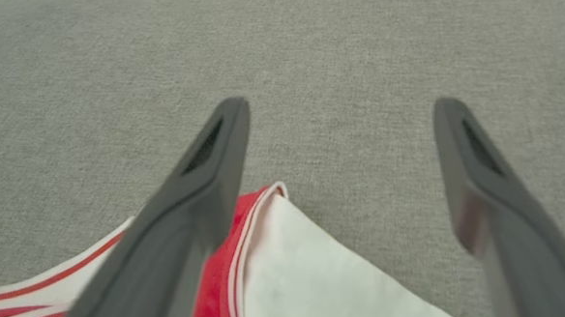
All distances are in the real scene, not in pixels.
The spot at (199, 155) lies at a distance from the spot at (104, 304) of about 0.03 meters.
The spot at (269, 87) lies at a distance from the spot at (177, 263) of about 0.23 meters.
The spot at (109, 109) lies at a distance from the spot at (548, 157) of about 0.26 meters.
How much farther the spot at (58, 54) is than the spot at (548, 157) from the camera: 0.15 meters.
